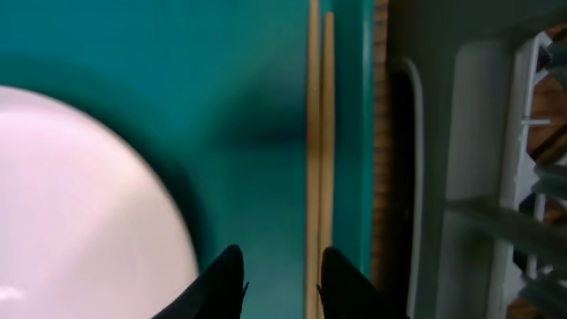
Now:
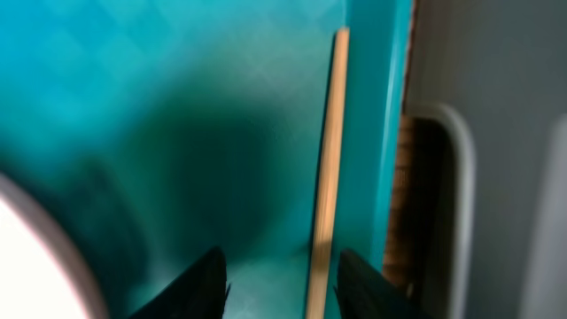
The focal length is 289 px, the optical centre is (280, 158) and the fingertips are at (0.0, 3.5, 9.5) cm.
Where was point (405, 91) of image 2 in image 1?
[386, 54]
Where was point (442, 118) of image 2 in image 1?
[405, 67]
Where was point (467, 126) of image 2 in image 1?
[416, 67]
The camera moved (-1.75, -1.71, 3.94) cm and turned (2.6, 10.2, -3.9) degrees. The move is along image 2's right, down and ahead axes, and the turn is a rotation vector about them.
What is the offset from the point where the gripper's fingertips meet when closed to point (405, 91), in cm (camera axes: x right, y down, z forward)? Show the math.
In image 1: (386, 54)
Lens distortion: small
Corrected for the turn = (386, 54) rotated by (-2.6, -10.2, 3.9) degrees = (335, 78)
Parallax in x = 335 − 405 = -70 px
Pixels from centre = 335 − 280 = 55 px
Depth = (focal length × move right − pixels from centre × move ahead) / parallax = (289 × (-1.75) − 55 × 3.94) / (-70) = (-505.75 − 216.7) / (-70) = -722.45 / (-70) = 10.3 cm
Right of the camera = (x − centre x) × depth / focal length = (405 − 280) × 10.3 / 289 = 4.5 cm
Down from the camera = (y − centre y) × depth / focal length = (91 − 158) × 10.3 / 289 = -2.4 cm
Offset = (right, down, depth) − fingertips = (4.5, -2.4, 10.3) − (0.0, 3.5, 9.5) = (4.5, -5.9, 0.8) cm
Between the fingers? no
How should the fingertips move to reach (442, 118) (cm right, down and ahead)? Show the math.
In image 1: (405, 67)
Lens distortion: small
Corrected for the turn = (405, 67) rotated by (-2.6, -10.2, 3.9) degrees = (352, 92)
Parallax in x = 352 − 442 = -90 px
Pixels from centre = 352 − 280 = 72 px
Depth = (focal length × move right − pixels from centre × move ahead) / parallax = (289 × (-1.75) − 72 × 3.94) / (-90) = (-505.75 − 283.68) / (-90) = -789.43 / (-90) = 8.8 cm
Right of the camera = (x − centre x) × depth / focal length = (442 − 280) × 8.8 / 289 = 4.9 cm
Down from the camera = (y − centre y) × depth / focal length = (118 − 158) × 8.8 / 289 = -1.2 cm
Offset = (right, down, depth) − fingertips = (4.9, -1.2, 8.8) − (0.0, 3.5, 9.5) = (4.9, -4.7, -0.7) cm
Between the fingers? no
